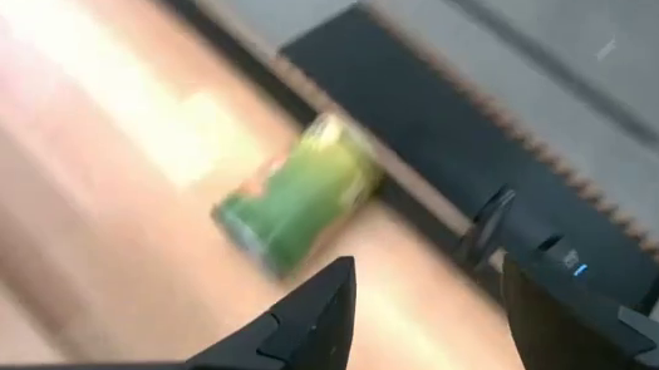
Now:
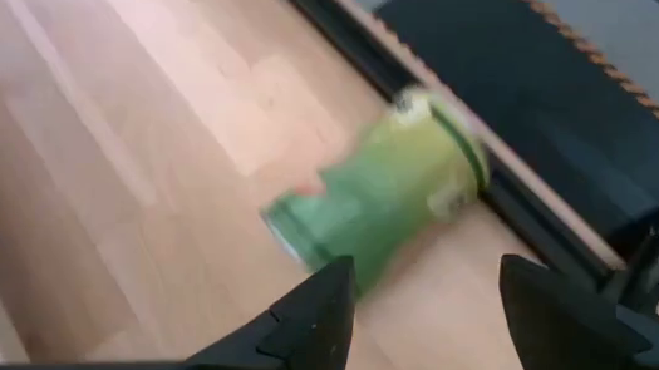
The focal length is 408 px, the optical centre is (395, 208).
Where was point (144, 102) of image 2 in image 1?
[82, 128]
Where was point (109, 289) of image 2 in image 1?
[65, 286]
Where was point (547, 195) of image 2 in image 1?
[421, 185]
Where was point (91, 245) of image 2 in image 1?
[40, 252]
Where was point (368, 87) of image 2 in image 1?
[282, 112]
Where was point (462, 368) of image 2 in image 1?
[369, 312]
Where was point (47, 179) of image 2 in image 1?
out of view
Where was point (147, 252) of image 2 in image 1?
[99, 253]
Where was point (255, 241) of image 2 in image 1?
[198, 236]
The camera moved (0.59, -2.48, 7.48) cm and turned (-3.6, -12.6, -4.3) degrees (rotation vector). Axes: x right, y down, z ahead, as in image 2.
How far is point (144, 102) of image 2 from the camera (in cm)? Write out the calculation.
Same point in image 1: (82, 128)
Lens distortion: small
Corrected for the turn = (82, 128) rotated by (3.6, 12.6, 4.3) degrees = (209, 95)
Disparity in x = 209 - 144 = 65 px
Pixels from centre = 209 - 395 = -186 px
Depth = (focal length * move right - pixels from centre * move ahead) / disparity = (408 * 0.59 - (-186) * 7.48) / 65 = (240.72 - (-1391.28)) / 65 = 1632 / 65 = 25.1 cm
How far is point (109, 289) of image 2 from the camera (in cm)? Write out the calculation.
Same point in image 1: (65, 286)
Lens distortion: small
Corrected for the turn = (65, 286) rotated by (3.6, 12.6, 4.3) degrees = (191, 233)
Disparity in x = 191 - 109 = 82 px
Pixels from centre = 191 - 395 = -204 px
Depth = (focal length * move right - pixels from centre * move ahead) / disparity = (408 * 0.59 - (-204) * 7.48) / 82 = (240.72 - (-1525.92)) / 82 = 1766.64 / 82 = 21.5 cm
